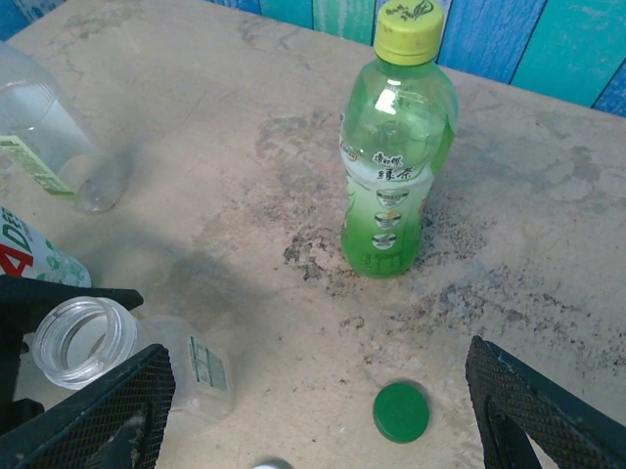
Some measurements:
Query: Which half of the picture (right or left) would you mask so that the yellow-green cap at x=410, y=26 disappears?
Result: Right
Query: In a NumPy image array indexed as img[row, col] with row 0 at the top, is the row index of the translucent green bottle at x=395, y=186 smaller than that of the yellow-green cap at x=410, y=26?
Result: No
